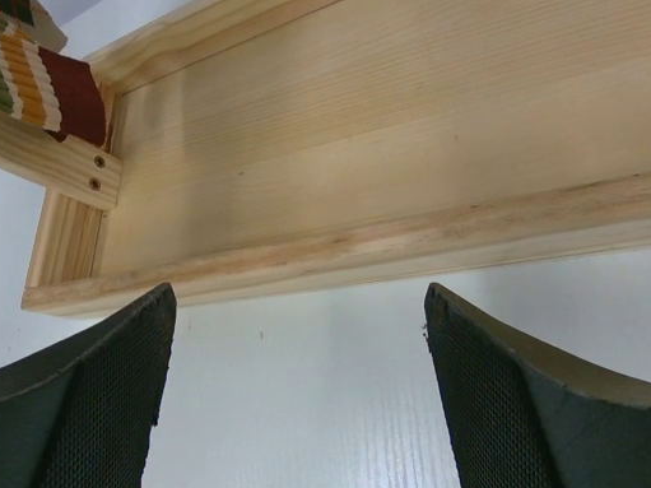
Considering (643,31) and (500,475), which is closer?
(500,475)

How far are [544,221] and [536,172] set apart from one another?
0.202 feet

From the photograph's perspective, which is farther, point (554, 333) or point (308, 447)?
point (308, 447)

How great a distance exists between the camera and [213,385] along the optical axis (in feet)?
1.085

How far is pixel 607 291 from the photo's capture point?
238 mm

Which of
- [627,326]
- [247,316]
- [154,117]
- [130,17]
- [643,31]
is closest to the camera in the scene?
[627,326]

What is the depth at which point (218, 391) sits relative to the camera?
32.7 centimetres

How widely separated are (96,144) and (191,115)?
0.090 m

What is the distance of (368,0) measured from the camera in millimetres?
358

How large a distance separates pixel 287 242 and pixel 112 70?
0.290 m

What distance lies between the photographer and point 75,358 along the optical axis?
0.294ft

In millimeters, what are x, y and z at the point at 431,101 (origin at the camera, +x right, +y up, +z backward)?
(65, 89, -309)

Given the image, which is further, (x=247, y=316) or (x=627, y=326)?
(x=247, y=316)

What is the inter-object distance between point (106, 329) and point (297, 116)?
27.7cm

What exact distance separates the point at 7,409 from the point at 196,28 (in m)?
0.392

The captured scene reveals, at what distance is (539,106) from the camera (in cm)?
27.5

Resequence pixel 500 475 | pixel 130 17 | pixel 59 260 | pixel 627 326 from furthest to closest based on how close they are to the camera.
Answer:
pixel 130 17, pixel 59 260, pixel 627 326, pixel 500 475

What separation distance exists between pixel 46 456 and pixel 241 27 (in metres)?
0.384

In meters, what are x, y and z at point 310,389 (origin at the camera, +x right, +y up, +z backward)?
(-0.009, -0.085, -0.296)

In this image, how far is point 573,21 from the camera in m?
0.279

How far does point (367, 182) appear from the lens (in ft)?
1.027

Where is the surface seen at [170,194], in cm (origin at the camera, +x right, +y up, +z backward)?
(-12.7, 4.1, -40.1)

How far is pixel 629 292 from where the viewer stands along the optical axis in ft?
0.766
